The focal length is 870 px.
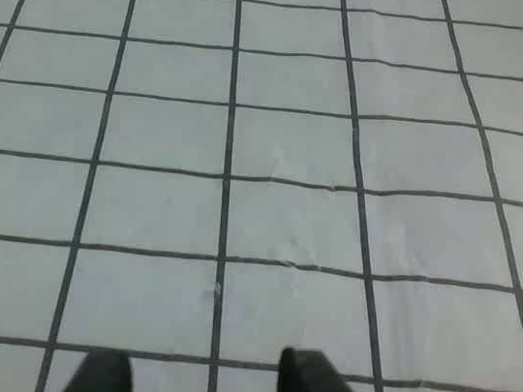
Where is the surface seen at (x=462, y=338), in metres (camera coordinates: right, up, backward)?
(0.059, -0.042, -0.270)

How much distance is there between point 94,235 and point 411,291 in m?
0.10

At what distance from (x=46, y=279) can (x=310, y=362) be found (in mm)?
167

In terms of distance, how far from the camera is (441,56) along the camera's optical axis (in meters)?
0.38

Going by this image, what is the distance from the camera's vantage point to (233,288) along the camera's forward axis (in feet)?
0.89

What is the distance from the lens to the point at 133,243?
27.6cm

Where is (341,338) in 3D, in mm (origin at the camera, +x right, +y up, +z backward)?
(23, -42, -262)

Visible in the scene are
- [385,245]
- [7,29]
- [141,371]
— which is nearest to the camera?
[141,371]

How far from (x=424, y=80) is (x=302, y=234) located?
110 millimetres

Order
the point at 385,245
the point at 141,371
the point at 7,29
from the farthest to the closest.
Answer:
the point at 7,29, the point at 385,245, the point at 141,371

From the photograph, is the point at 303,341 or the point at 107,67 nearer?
the point at 303,341

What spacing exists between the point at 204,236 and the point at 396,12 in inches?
6.79

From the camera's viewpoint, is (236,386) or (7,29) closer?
(236,386)

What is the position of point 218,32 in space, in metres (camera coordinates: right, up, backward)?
(-0.018, 0.070, -0.372)

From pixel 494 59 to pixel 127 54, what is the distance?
157 millimetres

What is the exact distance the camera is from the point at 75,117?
0.32 m

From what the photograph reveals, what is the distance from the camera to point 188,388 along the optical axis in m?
0.24

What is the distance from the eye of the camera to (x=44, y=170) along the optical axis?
295mm

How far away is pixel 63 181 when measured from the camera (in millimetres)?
293

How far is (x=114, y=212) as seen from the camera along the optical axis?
286 mm

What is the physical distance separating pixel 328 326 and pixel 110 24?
172 millimetres

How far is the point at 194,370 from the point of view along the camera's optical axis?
246 millimetres

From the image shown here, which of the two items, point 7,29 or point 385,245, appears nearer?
point 385,245
